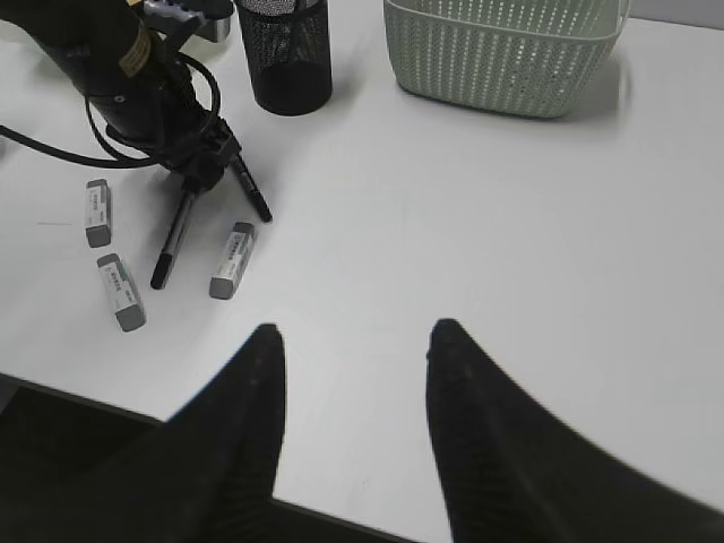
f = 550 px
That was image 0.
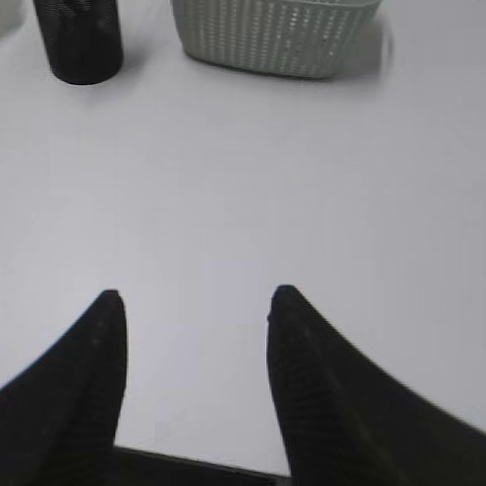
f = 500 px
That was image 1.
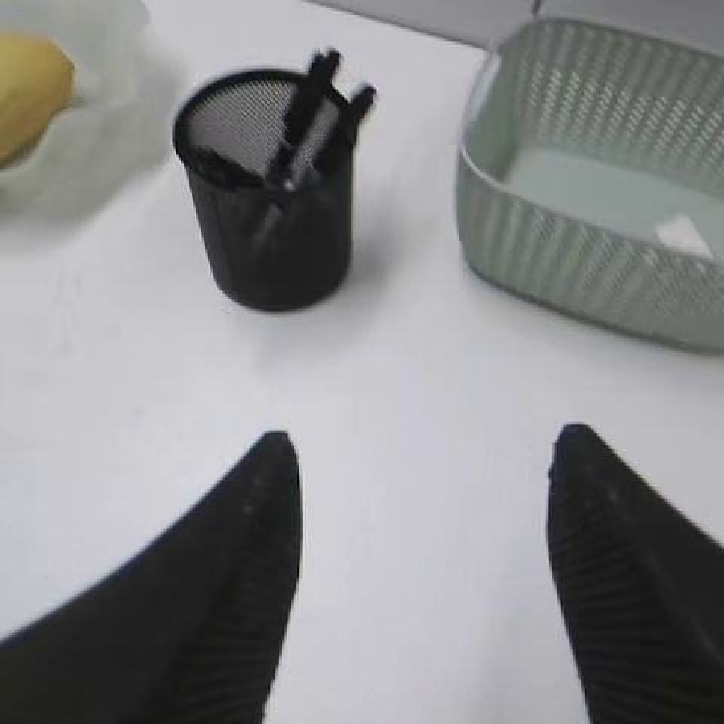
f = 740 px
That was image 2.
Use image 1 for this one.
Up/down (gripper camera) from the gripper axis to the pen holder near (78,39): up
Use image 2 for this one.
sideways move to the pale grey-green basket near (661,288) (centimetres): right by 11.0
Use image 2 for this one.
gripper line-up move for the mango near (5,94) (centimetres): left by 21.4, then up by 2.7
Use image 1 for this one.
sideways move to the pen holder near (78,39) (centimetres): left by 10.3
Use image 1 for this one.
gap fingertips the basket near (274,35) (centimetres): 39.4
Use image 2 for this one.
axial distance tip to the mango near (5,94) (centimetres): 30.9
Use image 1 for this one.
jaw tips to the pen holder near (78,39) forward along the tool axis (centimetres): 38.5
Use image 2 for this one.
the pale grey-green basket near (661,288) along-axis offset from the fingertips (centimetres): 21.6
